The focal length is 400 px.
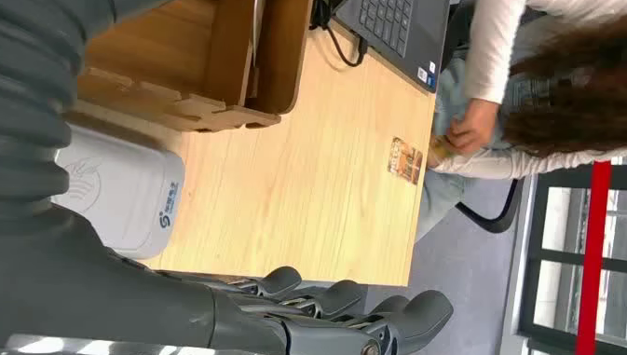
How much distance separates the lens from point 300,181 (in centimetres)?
46.7

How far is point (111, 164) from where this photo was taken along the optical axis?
301mm

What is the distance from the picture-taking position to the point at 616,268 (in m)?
2.898

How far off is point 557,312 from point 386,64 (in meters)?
3.513

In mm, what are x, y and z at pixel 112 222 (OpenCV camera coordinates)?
(-147, 33, 300)

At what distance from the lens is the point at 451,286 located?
2.469 metres

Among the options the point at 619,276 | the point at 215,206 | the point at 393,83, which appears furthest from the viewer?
the point at 619,276

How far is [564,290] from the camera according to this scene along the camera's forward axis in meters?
3.195

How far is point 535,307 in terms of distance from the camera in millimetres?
3215

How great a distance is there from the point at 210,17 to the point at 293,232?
241 millimetres

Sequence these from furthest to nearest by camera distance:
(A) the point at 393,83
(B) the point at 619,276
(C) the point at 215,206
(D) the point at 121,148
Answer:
(B) the point at 619,276, (A) the point at 393,83, (C) the point at 215,206, (D) the point at 121,148

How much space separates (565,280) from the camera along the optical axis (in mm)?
3205

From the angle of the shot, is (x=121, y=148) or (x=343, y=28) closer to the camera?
(x=121, y=148)

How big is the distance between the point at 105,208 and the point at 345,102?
310 mm

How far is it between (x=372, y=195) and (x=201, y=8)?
32.9 centimetres

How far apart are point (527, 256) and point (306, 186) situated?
11.529 feet

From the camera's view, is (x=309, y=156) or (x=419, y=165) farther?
(x=419, y=165)

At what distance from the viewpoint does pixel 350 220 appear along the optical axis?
525 mm

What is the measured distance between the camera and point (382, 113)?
1.844 ft

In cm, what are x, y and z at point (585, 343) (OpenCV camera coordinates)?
(84.7, 51.6, 117.1)

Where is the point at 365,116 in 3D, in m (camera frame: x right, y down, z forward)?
(0.071, -0.081, 0.538)

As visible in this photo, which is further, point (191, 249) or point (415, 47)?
point (415, 47)

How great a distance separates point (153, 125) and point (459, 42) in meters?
0.758
